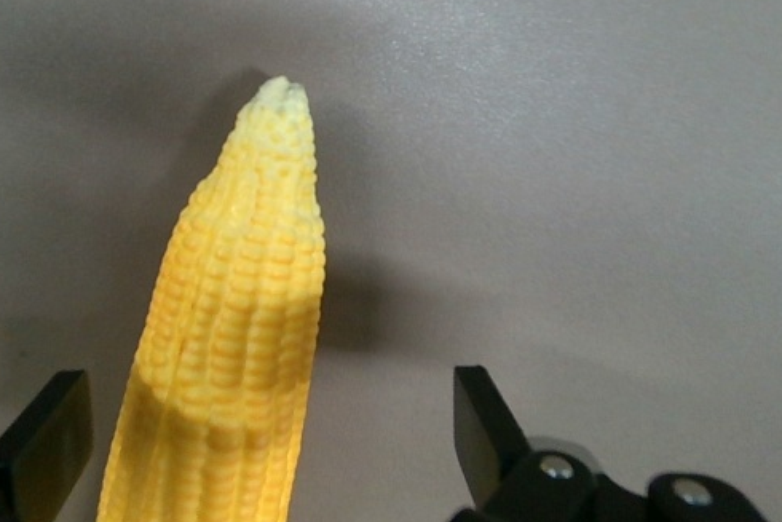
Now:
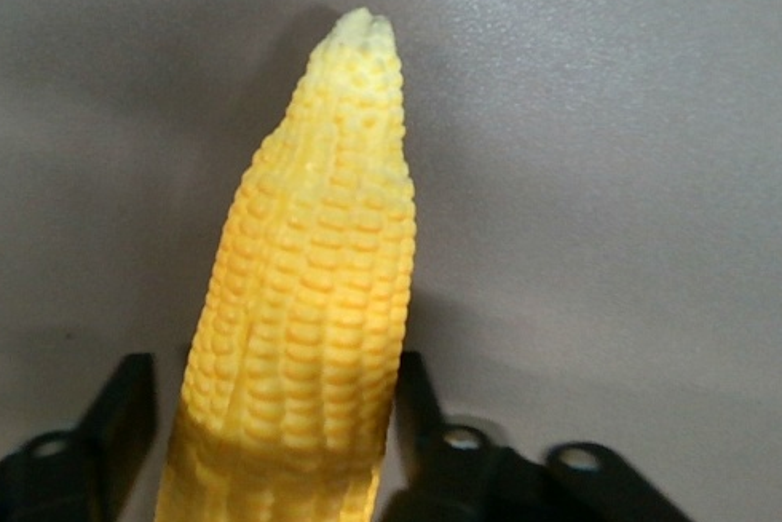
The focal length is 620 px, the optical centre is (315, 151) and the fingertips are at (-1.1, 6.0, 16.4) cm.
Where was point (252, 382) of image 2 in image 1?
[183, 390]
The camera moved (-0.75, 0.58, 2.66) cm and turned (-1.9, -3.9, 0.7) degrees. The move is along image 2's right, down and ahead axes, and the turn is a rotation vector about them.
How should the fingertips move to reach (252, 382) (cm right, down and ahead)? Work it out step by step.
Same point in image 1: (183, 390)
Lens distortion: small
Corrected for the turn = (183, 390) rotated by (1.9, 3.9, -0.7) degrees = (231, 365)
Parallax in x = 231 - 252 = -21 px
Pixels from centre = 231 - 315 = -84 px
Depth = (focal length × move right - pixels from centre × move ahead) / parallax = (620 × (-0.75) - (-84) × 2.66) / (-21) = (-465 - (-223.44)) / (-21) = -241.56 / (-21) = 11.5 cm
Right of the camera = (x - centre x) × depth / focal length = (252 - 315) × 11.5 / 620 = -1.2 cm
Down from the camera = (y - centre y) × depth / focal length = (382 - 151) × 11.5 / 620 = 4.3 cm
From the fingertips = (right, down, depth) - fingertips = (-1.2, 4.3, 11.5) - (-1.1, 6.0, 16.4) = (-0.1, -1.7, -4.9) cm
Between the fingers? no
